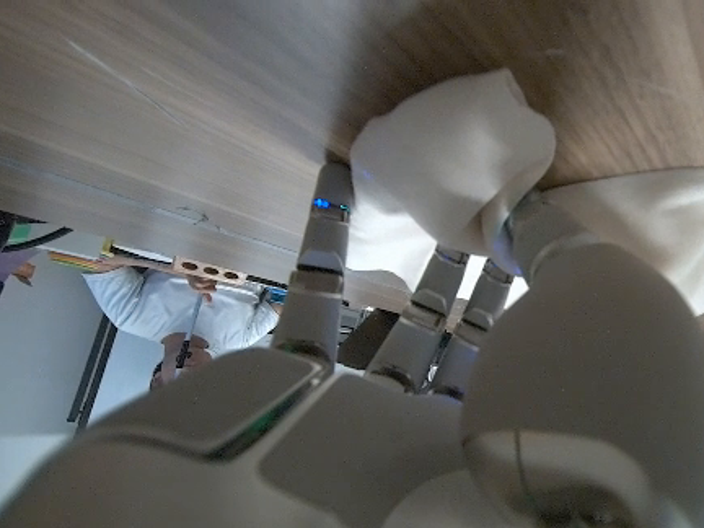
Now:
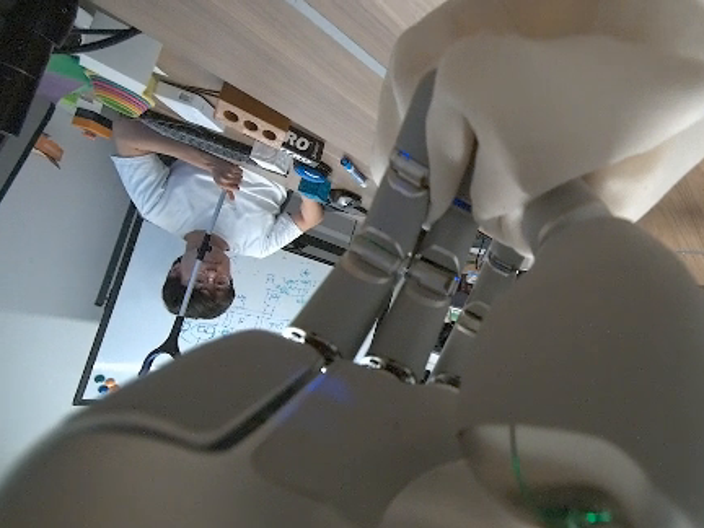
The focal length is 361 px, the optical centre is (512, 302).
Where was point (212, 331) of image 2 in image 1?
hidden
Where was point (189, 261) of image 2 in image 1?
[169, 368]
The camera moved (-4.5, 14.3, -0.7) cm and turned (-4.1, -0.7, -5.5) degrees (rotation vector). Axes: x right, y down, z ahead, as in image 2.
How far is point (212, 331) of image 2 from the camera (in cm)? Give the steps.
In image 1: hidden, so can't triangulate
Depth by eye ≈ 164.5 cm
